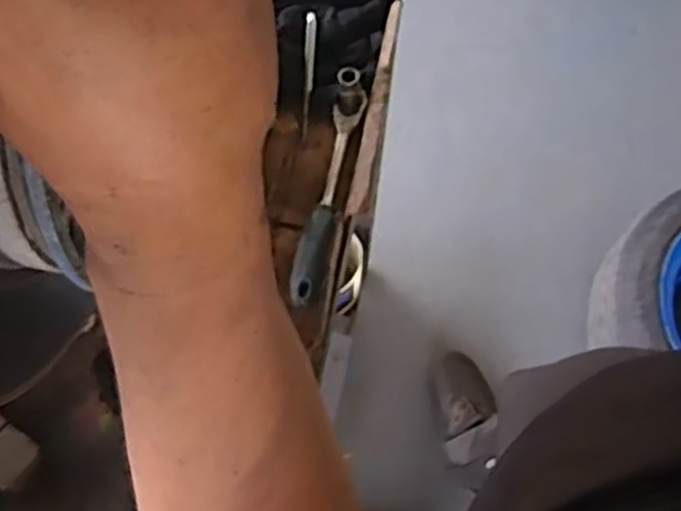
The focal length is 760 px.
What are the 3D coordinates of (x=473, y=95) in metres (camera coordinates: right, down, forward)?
(0.295, -0.354, 1.678)

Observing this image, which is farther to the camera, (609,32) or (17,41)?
(609,32)

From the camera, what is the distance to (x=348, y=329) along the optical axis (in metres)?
1.37

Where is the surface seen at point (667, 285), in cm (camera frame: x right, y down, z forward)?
(59.0, 5.5, 135.4)

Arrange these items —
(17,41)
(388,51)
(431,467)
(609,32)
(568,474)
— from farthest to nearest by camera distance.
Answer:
(609,32) > (431,467) > (388,51) > (568,474) > (17,41)

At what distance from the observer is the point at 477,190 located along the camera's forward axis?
65.64 inches

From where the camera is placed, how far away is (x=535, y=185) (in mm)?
1697

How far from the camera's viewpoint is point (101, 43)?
16.0 centimetres

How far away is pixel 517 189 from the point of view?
1688 millimetres

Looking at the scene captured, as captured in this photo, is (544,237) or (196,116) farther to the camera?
(544,237)

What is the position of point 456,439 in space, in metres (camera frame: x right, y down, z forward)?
(0.184, 0.290, 1.193)

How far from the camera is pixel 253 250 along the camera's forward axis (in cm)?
21.1

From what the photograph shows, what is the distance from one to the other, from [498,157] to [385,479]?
75.3cm

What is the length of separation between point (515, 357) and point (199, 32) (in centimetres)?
151.5

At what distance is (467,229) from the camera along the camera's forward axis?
5.419 feet

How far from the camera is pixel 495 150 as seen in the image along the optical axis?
5.539ft

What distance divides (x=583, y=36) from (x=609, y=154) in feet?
1.02

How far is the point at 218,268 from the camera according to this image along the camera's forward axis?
202 millimetres

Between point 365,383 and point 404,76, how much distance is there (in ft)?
2.17

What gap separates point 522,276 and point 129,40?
156.2cm

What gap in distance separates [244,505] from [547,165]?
1565 millimetres

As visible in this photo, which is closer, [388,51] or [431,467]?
[388,51]

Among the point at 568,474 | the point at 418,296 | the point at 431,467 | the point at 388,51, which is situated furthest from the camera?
the point at 418,296
